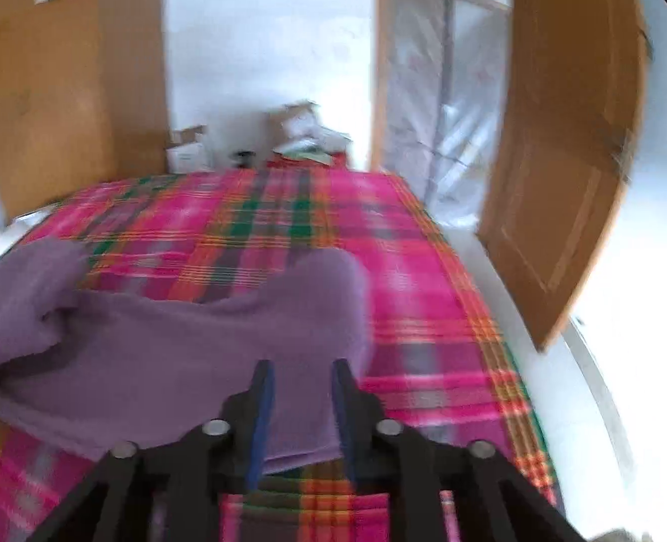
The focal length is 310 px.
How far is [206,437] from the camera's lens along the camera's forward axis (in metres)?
0.065

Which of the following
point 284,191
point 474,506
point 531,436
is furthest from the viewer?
point 284,191

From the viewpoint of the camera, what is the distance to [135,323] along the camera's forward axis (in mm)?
217

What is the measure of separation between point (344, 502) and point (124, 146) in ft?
4.031

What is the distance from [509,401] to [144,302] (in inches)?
12.41

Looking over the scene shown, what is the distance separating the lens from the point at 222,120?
50.54 inches

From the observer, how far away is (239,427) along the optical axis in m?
0.074

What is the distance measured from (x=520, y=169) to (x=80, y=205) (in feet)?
5.962

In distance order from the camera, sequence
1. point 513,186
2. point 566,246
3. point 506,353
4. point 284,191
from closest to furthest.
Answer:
point 506,353 < point 284,191 < point 566,246 < point 513,186

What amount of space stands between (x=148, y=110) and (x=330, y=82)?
2.645 feet

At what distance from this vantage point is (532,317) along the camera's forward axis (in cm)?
124.8

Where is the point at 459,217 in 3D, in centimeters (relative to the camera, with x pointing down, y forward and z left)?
(-36.9, 198.2, -87.1)

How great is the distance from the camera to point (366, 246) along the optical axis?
36.2 cm

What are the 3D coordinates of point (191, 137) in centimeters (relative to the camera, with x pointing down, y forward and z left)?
(-64.4, 124.8, 65.1)

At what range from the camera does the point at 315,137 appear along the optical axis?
46.46 inches

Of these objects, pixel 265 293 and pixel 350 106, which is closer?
pixel 265 293

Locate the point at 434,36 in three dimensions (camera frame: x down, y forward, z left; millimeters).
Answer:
(-1293, 1275, -590)

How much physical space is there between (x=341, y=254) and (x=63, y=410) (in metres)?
0.243

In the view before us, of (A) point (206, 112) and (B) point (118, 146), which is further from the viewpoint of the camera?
(A) point (206, 112)

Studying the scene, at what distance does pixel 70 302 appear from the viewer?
20.9 cm

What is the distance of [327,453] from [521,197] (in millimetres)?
1675

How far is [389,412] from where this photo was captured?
191 millimetres

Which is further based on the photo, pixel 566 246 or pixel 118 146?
pixel 566 246
